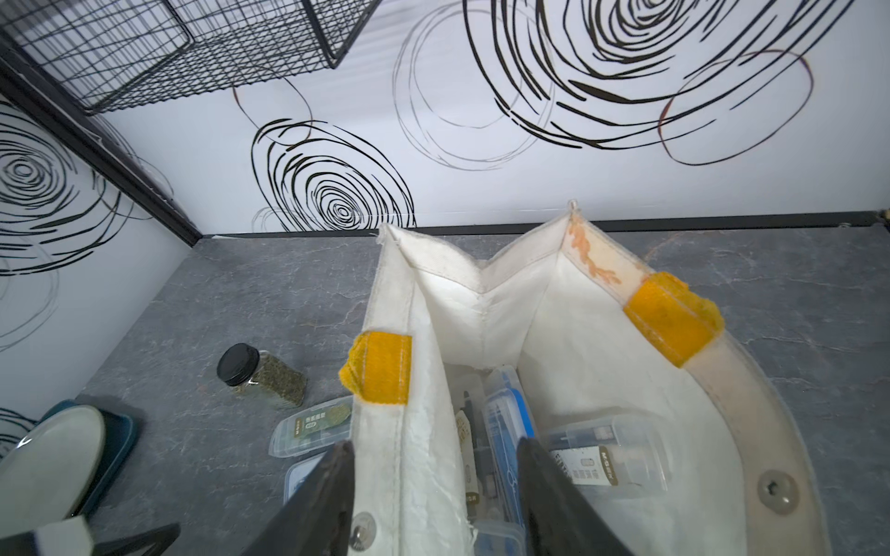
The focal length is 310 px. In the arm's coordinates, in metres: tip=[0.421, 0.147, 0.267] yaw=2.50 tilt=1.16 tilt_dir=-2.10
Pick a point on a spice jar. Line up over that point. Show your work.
Spice jar: at (251, 369)
Spot straight below the gripper: (496, 511)
Offset right in the image ≈ -0.251 m
Offset up in the image ≈ 0.120 m
Image right, in the arm's axes = (cos(yaw), sin(yaw)) = (cos(2.50), sin(2.50)) = (-0.801, 0.598)
Image up, in the arm's axes = (-sin(yaw), cos(yaw)) = (-0.598, -0.801)
Move = offset right · image right + offset up · image up = -0.251 · (-0.801, 0.598) + 0.120 · (-0.598, -0.801) = (0.129, -0.246) m
New position = tip + move = (0.421, 0.147) + (0.129, -0.246) = (0.550, -0.099) m
Distance to move = √(0.129² + (-0.246)²) = 0.278 m
Lined up already (within 0.02 m)? 0.278 ≥ 0.02, so no
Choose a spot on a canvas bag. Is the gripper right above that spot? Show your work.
Canvas bag: at (530, 309)
Spot straight below the gripper: (496, 511)
Offset right in the image ≈ 0.048 m
Offset up in the image ≈ 0.131 m
Image right, in the arm's axes = (cos(yaw), sin(yaw)) = (cos(2.50), sin(2.50)) = (-0.801, 0.598)
Image up, in the arm's axes = (-sin(yaw), cos(yaw)) = (-0.598, -0.801)
Move = offset right · image right + offset up · image up = 0.048 · (-0.801, 0.598) + 0.131 · (-0.598, -0.801) = (-0.117, -0.076) m
New position = tip + move = (0.421, 0.147) + (-0.117, -0.076) = (0.304, 0.071) m
Distance to move = √((-0.117)² + (-0.076)²) = 0.140 m
Lined up (within 0.02 m)? 0.140 ≥ 0.02, so no
